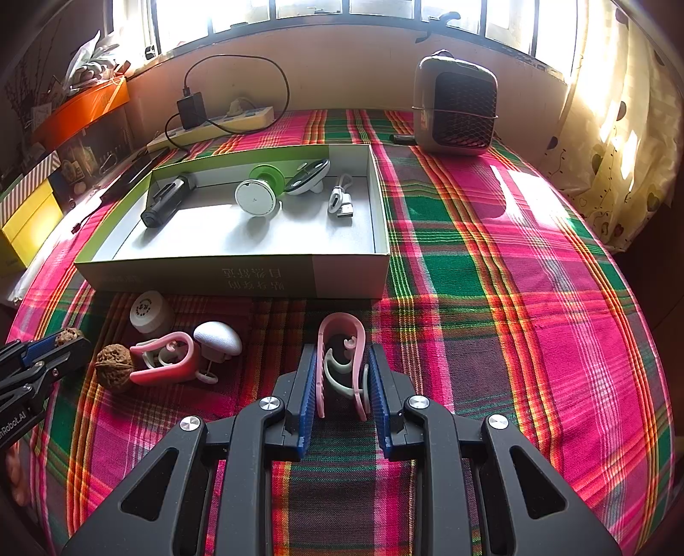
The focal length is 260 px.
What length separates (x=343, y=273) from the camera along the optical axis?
13.3cm

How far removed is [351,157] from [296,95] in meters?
0.357

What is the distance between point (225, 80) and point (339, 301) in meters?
0.557

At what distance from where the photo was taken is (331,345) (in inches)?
5.12

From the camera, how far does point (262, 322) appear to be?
0.143m

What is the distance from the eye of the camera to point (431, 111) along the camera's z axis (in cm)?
24.5

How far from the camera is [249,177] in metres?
0.201

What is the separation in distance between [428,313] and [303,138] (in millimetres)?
308

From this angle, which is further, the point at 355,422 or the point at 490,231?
the point at 490,231

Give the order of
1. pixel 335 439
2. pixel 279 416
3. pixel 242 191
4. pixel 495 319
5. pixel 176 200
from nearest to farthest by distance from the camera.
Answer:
pixel 279 416 → pixel 335 439 → pixel 495 319 → pixel 242 191 → pixel 176 200

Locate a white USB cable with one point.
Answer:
(342, 202)

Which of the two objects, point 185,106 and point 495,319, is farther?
point 185,106

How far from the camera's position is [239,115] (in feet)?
1.238

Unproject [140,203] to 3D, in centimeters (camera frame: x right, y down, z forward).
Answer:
(-21.3, -8.9, 21.0)

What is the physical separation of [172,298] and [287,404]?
0.410 feet

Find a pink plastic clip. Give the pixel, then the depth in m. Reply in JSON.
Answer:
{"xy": [342, 364], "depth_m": 0.124}

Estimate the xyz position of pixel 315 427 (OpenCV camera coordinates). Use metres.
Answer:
(-0.011, 0.064, 0.108)

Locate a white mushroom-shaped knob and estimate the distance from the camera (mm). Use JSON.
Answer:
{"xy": [218, 338], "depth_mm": 113}

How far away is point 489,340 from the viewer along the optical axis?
5.20 inches

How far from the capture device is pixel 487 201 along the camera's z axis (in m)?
0.226
